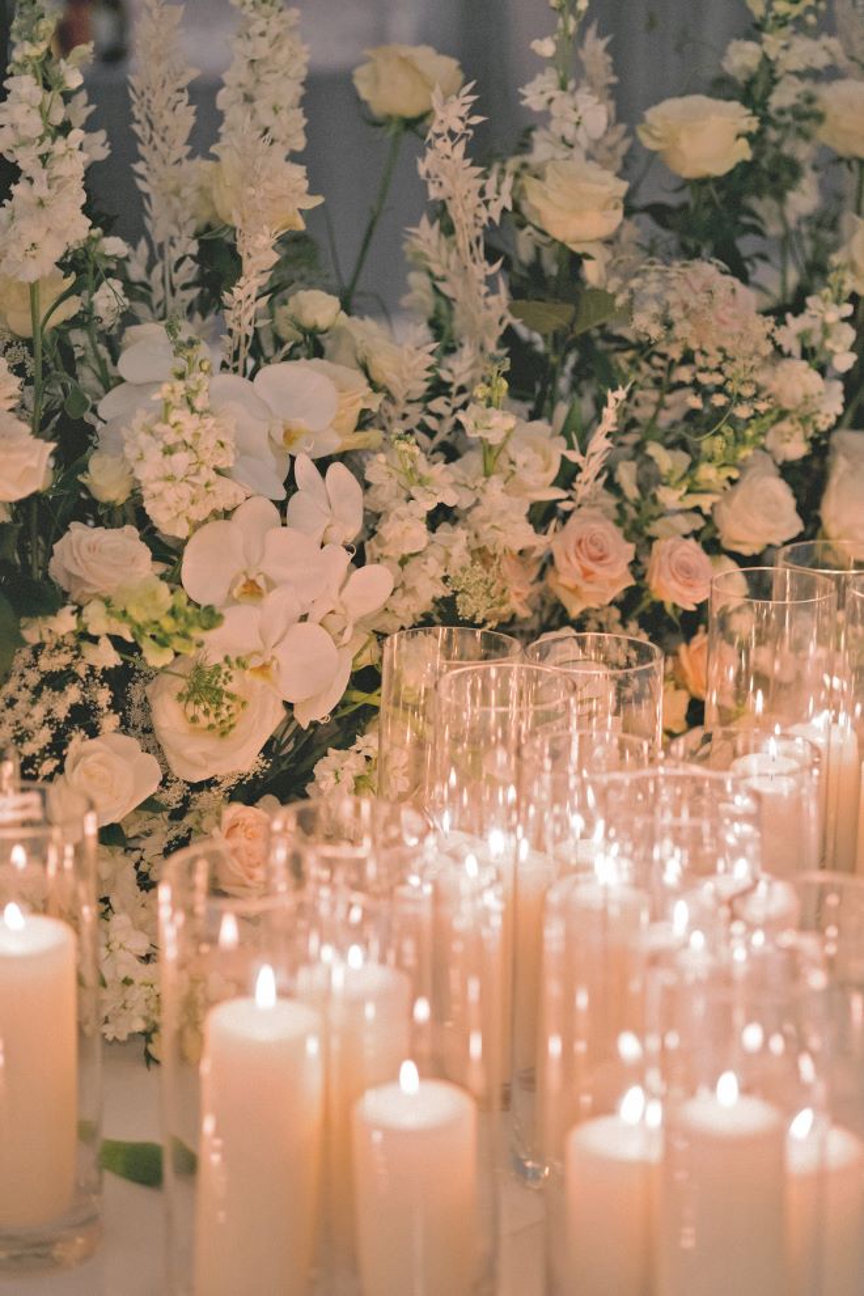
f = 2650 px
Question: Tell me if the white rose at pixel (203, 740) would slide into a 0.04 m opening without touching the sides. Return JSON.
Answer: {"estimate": false}

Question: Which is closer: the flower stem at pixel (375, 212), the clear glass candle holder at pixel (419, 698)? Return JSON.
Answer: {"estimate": "clear glass candle holder"}

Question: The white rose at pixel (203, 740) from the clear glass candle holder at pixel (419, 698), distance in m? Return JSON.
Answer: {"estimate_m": 0.14}

